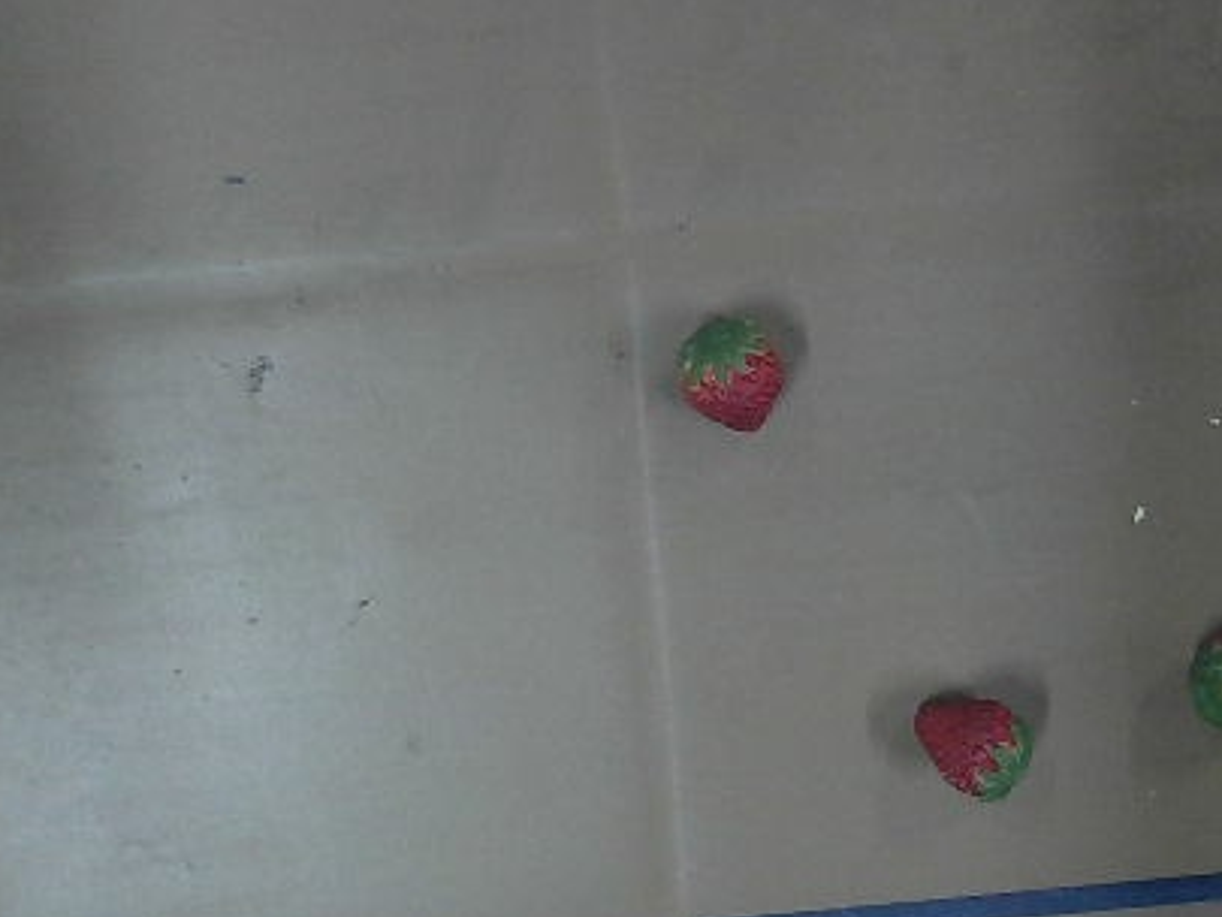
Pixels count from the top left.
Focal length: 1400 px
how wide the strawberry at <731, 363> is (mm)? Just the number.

33

